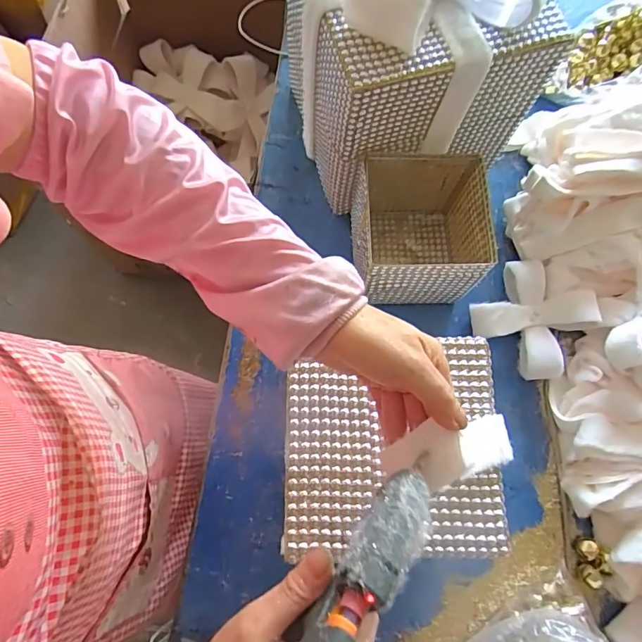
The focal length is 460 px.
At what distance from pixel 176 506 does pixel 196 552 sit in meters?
0.09

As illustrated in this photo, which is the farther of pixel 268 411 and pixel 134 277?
pixel 134 277

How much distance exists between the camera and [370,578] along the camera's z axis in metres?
0.23

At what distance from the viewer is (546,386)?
2.260ft

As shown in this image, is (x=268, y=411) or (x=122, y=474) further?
(x=268, y=411)

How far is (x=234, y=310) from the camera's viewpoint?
0.30 metres

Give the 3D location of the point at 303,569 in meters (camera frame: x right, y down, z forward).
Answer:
(-0.009, 0.135, 0.249)

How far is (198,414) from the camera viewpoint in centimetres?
71.4

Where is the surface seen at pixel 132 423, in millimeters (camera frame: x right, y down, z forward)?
(-203, 110, 494)

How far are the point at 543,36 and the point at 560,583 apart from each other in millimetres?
675

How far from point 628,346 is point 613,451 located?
0.451 feet

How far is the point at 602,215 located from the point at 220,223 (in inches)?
24.91

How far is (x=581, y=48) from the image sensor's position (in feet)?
2.87

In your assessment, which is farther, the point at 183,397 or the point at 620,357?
the point at 183,397

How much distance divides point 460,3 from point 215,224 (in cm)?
47.1

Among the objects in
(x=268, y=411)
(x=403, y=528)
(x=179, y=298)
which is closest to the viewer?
(x=403, y=528)

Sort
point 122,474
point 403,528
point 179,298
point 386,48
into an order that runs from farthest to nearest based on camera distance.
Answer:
point 179,298 → point 386,48 → point 122,474 → point 403,528

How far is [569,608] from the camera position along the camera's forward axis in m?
0.57

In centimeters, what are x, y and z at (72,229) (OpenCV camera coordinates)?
(-79.4, -29.1, 146.0)

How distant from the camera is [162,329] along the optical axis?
56.46 inches

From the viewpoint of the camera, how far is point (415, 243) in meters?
0.74

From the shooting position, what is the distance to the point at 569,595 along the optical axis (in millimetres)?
587

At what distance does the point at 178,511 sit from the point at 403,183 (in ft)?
1.89
